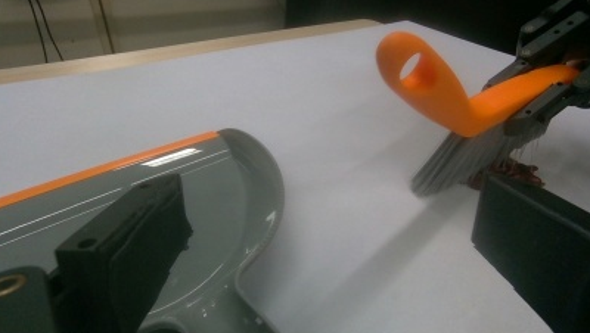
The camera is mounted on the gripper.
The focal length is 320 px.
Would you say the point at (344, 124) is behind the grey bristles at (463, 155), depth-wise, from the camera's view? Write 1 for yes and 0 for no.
1
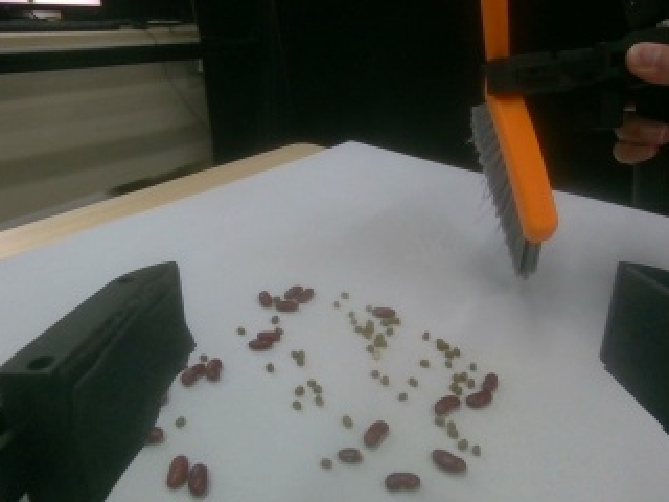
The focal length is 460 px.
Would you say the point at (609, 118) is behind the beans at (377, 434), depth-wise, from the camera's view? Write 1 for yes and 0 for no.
1
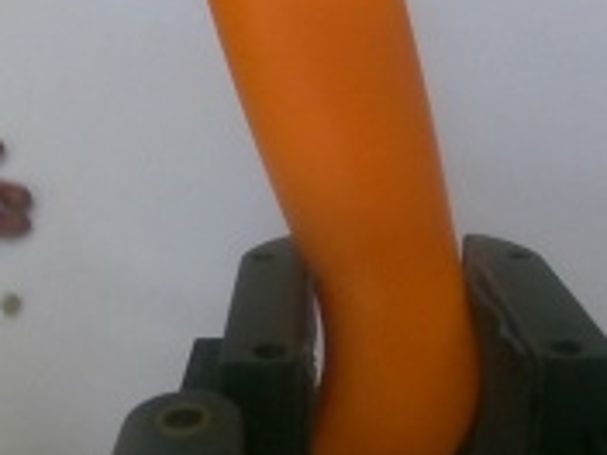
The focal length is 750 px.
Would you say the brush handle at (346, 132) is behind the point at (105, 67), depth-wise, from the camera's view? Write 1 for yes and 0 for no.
0
